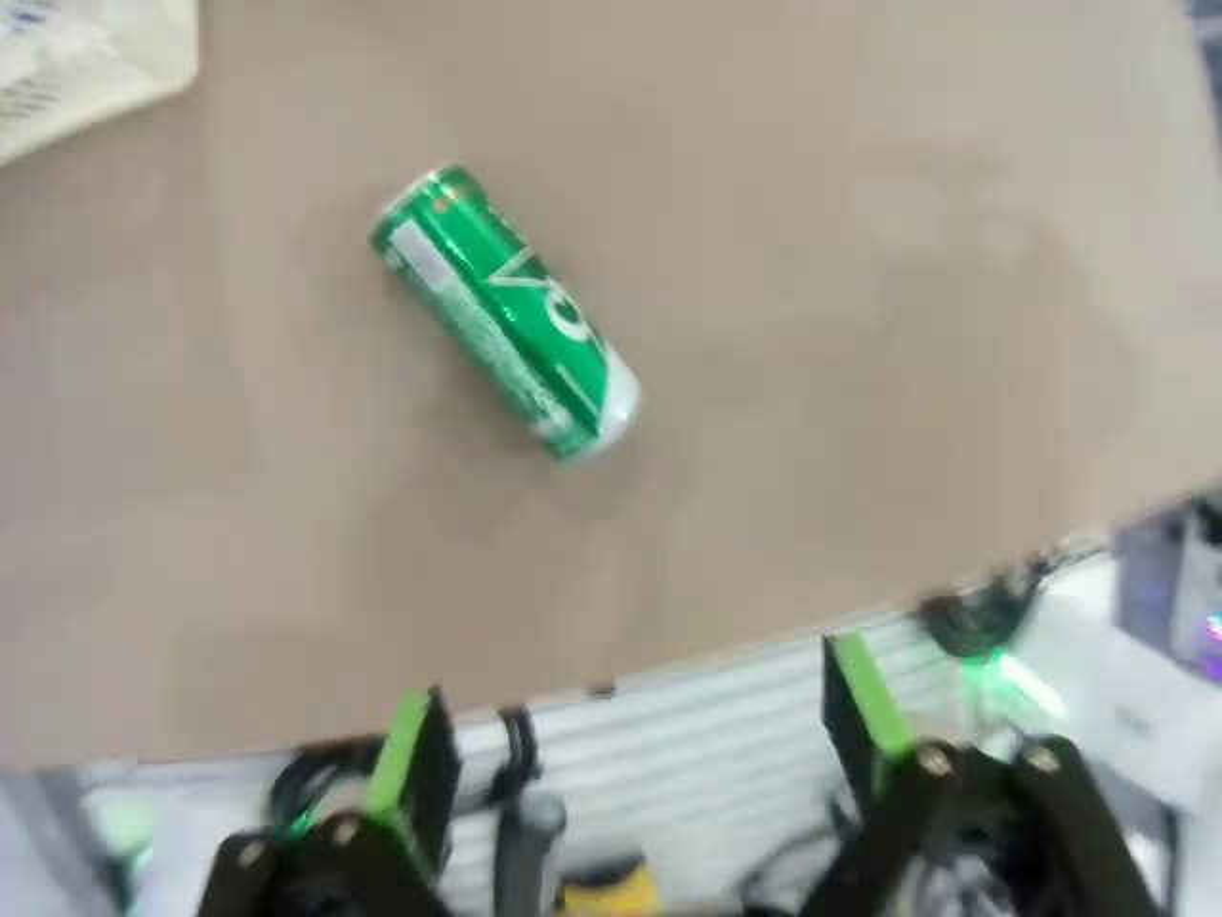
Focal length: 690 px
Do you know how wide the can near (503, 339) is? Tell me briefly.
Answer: A grasp on the can near (503, 339) requires a jaw opening of about 4.8 cm.
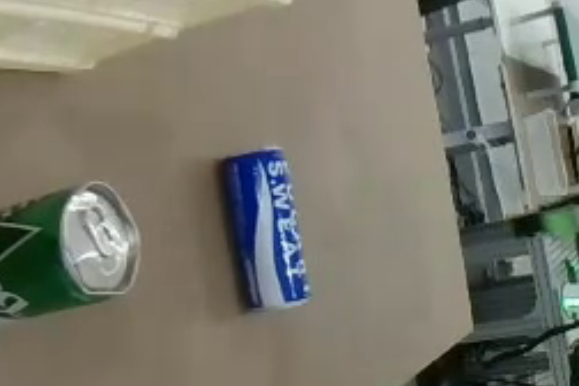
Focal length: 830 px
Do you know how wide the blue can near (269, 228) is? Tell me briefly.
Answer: A grasp on the blue can near (269, 228) requires a jaw opening of about 5.4 cm.
